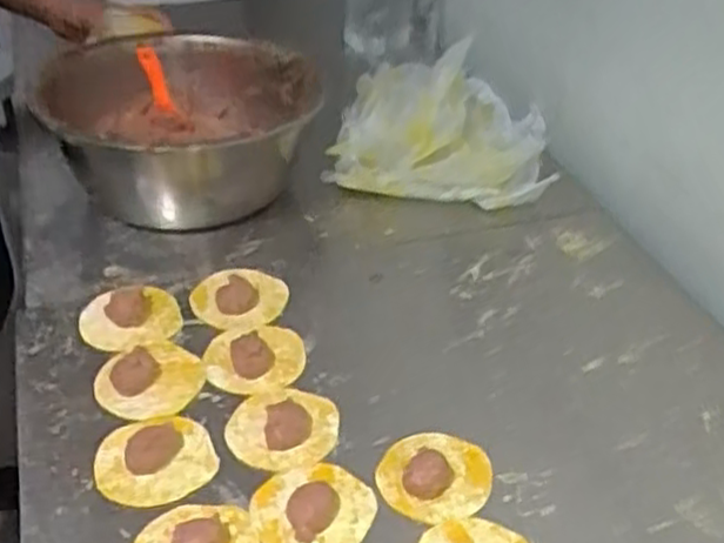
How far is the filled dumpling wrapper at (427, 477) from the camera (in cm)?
63.1
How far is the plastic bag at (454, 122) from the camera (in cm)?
93.5
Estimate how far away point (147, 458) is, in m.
0.62
